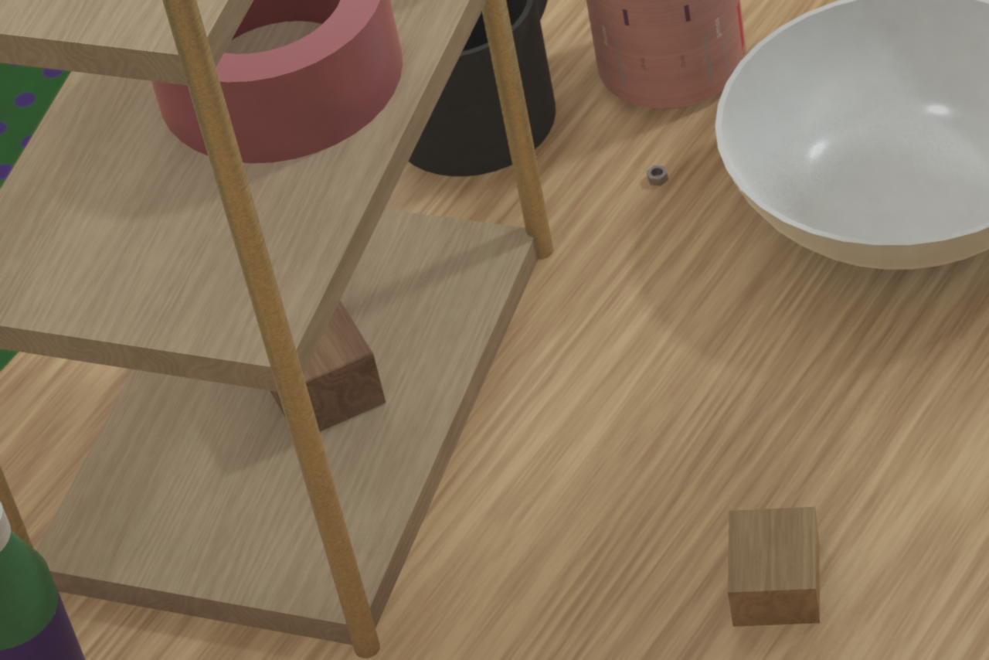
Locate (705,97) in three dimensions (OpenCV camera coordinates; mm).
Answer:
(110, -120, 1612)

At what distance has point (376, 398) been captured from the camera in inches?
58.26

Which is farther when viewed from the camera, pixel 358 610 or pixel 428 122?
pixel 428 122

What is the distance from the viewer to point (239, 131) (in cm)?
134.7

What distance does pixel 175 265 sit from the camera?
1323 millimetres

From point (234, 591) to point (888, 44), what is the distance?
1.460 ft

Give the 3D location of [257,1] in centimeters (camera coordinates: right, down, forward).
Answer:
(-10.8, -14.9, 141.3)

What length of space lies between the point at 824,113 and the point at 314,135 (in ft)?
1.098

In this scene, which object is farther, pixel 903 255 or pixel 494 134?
pixel 494 134

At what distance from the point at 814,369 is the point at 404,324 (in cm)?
20.2

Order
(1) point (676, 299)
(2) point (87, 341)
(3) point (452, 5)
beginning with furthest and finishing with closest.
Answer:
(1) point (676, 299) > (3) point (452, 5) > (2) point (87, 341)

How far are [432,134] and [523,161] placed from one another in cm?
9.5

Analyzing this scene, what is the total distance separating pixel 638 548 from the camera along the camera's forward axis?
142.0 centimetres

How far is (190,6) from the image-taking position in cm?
112.6

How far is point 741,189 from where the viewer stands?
148.9 centimetres

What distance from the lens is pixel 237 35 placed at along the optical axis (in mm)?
1421

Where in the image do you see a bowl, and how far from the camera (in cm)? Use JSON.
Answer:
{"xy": [868, 130], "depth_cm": 157.9}

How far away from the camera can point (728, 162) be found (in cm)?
150.3
